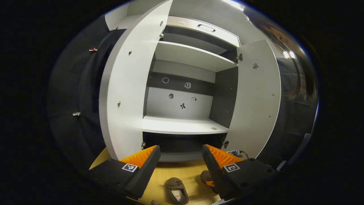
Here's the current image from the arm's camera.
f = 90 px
Q: When you look at this picture and think about how far things are from the camera, which would you say is nearer, the surface at (133, 58) or the open white shoe cabinet at (184, 125)?
A: the surface at (133, 58) B: the open white shoe cabinet at (184, 125)
A: A
Q: What's the 3D distance the surface at (223, 115) to the open white shoe cabinet at (184, 125)?
A: 268 millimetres B: 152 millimetres
A: A
Q: Given 160 millimetres, is the surface at (136, 145) nearer the camera than that?
A: Yes B: No
A: B
Q: Guess how far the surface at (177, 109) is from the lens.
A: 1360 millimetres B: 656 millimetres
A: B
Q: Please give distance of the surface at (138, 76) from the surface at (173, 53).
A: 220 millimetres B: 357 millimetres
A: B
